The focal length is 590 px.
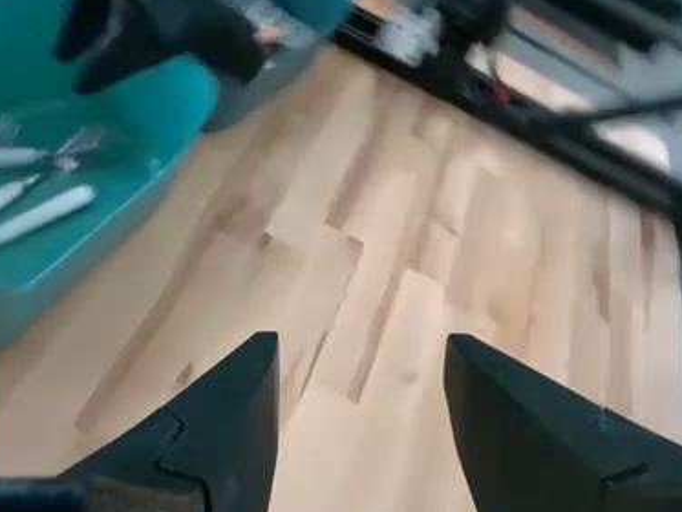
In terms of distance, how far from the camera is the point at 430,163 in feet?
2.19

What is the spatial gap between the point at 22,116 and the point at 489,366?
50.9cm

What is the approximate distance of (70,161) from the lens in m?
0.49

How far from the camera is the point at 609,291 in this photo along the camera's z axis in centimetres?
65.2

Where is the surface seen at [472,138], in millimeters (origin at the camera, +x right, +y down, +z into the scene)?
(158, -142, 724)

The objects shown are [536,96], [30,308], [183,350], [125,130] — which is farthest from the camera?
[536,96]

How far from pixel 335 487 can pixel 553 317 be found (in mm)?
296

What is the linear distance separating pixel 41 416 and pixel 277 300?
0.642 feet

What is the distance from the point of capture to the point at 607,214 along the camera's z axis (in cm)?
73.4

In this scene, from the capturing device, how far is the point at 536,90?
0.81 metres

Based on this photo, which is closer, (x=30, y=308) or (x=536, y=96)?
(x=30, y=308)

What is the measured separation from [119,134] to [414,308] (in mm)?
308

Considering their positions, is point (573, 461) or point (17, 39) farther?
point (17, 39)

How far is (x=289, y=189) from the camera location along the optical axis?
0.57m

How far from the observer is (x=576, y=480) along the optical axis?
0.213 feet

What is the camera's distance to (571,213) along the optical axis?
2.327ft

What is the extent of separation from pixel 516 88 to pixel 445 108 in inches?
4.96

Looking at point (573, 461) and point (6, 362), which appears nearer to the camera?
point (573, 461)

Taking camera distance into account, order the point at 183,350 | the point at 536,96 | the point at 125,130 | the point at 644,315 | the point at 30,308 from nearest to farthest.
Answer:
the point at 30,308 < the point at 183,350 < the point at 125,130 < the point at 644,315 < the point at 536,96

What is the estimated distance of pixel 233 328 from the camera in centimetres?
46.2

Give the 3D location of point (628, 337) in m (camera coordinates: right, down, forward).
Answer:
(0.293, 0.084, 0.621)

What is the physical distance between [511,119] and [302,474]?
51.7cm

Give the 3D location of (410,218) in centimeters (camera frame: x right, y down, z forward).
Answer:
(6.9, -3.8, 60.4)
